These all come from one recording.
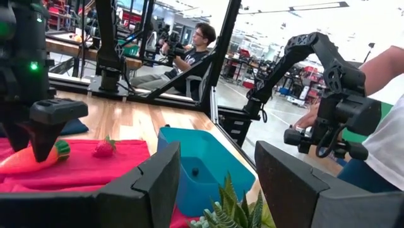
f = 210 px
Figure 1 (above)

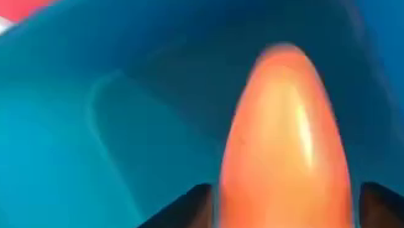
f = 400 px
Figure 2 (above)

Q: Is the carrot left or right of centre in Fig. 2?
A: Right.
